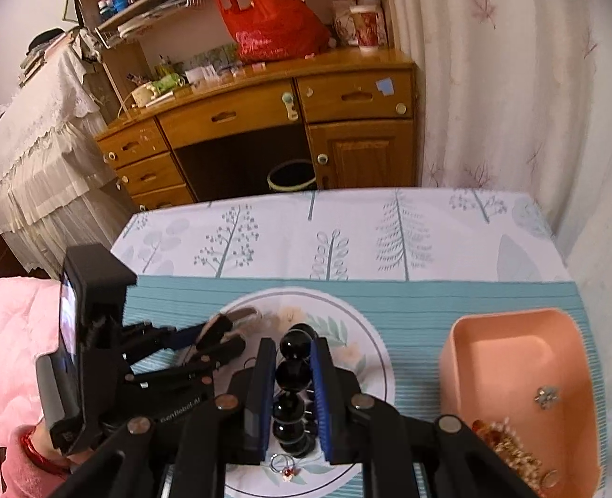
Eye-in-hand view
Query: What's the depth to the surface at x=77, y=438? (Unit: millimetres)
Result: 98 millimetres
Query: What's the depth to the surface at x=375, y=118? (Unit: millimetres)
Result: 780 millimetres
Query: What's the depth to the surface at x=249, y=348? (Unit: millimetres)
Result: 250 millimetres
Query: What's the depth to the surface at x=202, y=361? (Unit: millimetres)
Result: 194 millimetres
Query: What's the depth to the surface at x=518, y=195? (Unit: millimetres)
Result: 319 millimetres
